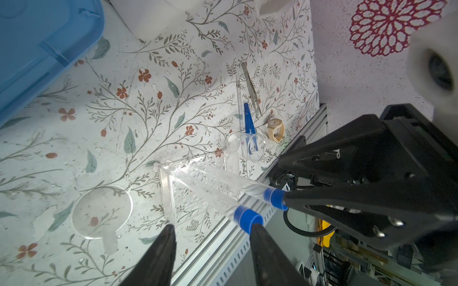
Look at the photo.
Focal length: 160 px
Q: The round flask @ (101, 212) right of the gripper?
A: no
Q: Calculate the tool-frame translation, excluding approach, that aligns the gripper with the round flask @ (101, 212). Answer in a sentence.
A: It's 5.4 inches to the left and 2.8 inches down.
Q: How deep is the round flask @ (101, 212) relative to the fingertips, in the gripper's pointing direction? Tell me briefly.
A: The round flask @ (101, 212): 3.1 inches.
